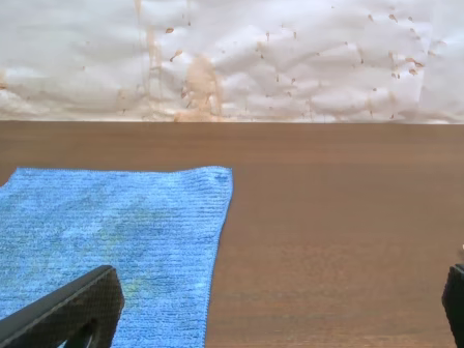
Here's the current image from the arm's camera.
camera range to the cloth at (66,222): 370 millimetres
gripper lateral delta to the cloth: 245 millimetres left
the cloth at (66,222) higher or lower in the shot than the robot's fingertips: higher
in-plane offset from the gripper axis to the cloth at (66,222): 245 millimetres left, 150 millimetres down
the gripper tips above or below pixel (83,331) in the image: above
